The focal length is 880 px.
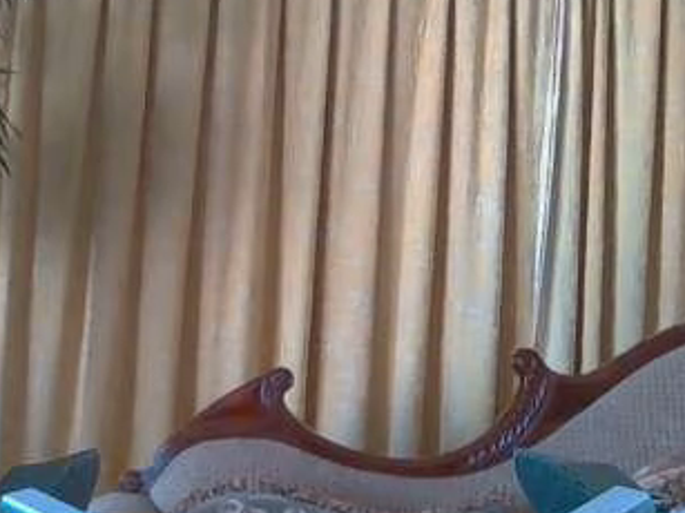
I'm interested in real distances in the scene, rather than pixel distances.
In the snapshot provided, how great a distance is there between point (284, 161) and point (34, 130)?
2.461 ft

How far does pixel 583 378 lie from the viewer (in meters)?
2.066

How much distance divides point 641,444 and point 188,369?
1.257 meters

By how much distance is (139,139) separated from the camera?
256.2cm

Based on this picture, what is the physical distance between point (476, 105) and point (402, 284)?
1.836 feet

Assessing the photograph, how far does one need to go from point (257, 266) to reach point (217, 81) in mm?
562

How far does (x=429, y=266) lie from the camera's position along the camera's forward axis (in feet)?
8.395

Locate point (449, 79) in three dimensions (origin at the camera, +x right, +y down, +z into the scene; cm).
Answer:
(30.6, -51.7, 260.0)

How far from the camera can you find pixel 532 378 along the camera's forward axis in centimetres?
202.2

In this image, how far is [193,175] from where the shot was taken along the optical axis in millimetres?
2567

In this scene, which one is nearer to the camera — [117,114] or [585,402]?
[585,402]

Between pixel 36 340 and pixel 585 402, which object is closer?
pixel 585 402

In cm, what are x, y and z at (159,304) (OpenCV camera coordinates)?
(-53.8, 14.1, 253.8)

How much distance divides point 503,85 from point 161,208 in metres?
1.052

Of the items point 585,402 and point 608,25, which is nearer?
point 585,402

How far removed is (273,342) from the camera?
8.415ft

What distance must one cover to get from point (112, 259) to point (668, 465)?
61.87 inches

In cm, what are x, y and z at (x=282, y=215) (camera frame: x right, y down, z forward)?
(-18.0, -12.0, 257.0)

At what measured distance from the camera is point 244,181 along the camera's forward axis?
2.565 meters

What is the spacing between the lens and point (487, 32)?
260.4 cm

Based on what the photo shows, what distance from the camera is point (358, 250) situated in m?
2.543
